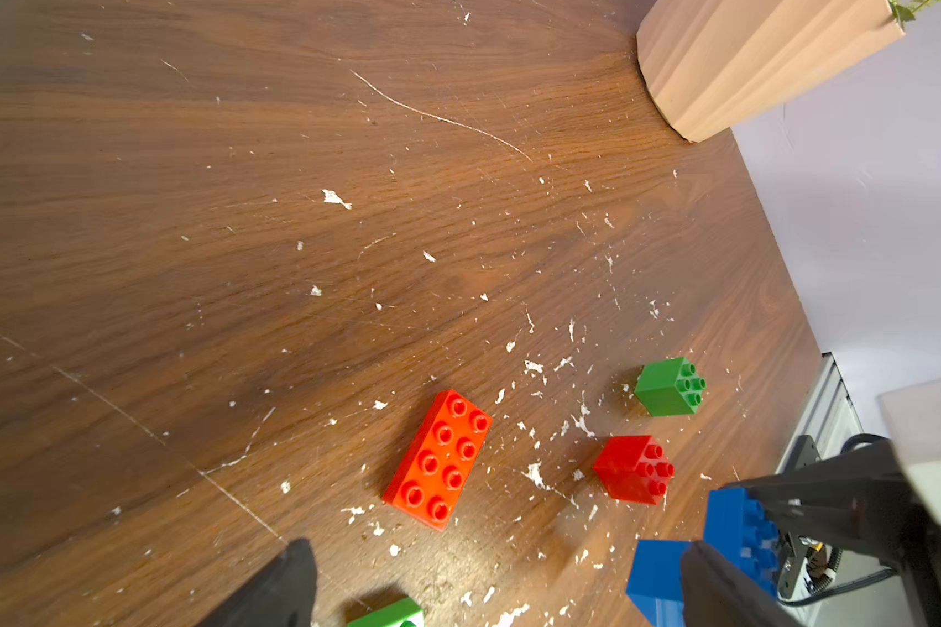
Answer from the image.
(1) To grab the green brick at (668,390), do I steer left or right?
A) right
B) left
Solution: A)
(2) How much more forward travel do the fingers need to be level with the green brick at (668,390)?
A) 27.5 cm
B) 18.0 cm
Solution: B)
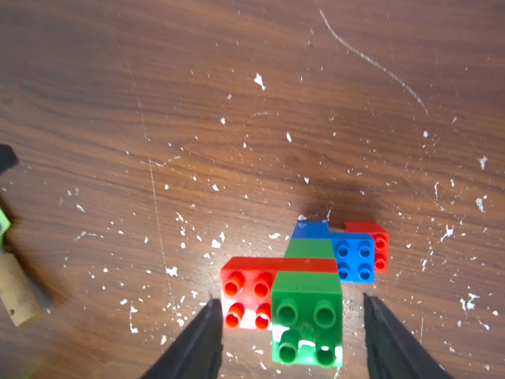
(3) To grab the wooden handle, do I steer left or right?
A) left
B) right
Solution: A)
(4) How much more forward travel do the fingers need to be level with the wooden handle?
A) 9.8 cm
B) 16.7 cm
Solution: A)
